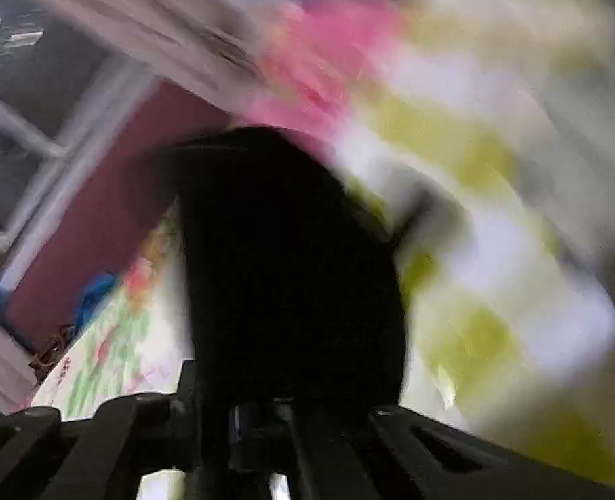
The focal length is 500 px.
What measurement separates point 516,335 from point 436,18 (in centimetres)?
38.3

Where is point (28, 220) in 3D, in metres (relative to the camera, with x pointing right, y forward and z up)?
(-1.419, 2.305, 0.156)

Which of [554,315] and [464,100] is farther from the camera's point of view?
[464,100]

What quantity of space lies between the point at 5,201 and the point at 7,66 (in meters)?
0.750

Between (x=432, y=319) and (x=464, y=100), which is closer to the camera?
(x=432, y=319)

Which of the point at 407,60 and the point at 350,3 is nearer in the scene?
the point at 407,60

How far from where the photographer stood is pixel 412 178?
46.7 cm

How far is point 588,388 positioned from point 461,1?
1.407 feet

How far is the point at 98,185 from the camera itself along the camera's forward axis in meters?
2.147

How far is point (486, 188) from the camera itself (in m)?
0.372

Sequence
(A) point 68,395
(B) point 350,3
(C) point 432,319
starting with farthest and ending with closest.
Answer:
(A) point 68,395
(B) point 350,3
(C) point 432,319

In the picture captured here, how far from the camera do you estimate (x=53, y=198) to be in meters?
2.254

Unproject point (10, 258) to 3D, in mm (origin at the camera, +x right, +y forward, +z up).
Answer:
(-1545, 2319, -44)

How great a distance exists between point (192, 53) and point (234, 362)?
6.896ft

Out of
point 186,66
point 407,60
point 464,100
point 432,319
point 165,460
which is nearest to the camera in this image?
point 165,460

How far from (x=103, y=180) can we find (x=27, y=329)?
919mm

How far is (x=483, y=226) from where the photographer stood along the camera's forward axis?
358mm

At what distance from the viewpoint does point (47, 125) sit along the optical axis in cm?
226.1

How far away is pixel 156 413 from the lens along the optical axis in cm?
8.6

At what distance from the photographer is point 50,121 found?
2.252 metres

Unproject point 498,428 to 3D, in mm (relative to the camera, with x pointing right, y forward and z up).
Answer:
(110, 256, -97)

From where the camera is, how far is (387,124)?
553 millimetres

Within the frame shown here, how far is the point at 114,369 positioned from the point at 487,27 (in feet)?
2.758
